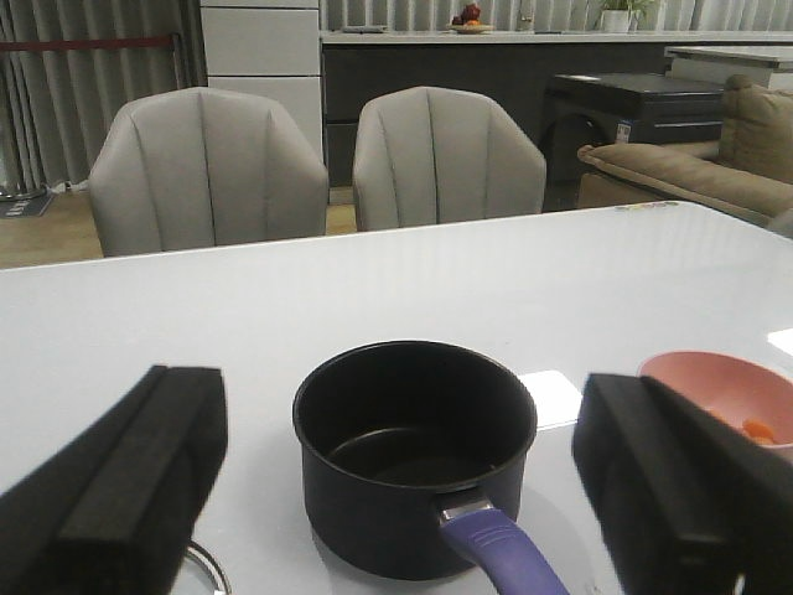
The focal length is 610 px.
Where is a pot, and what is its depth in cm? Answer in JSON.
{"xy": [416, 430], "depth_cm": 52.0}
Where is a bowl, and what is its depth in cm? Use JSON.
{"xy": [739, 391], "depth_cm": 53.5}
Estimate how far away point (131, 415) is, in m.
0.095
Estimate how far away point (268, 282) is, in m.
0.813
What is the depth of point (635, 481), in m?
0.088
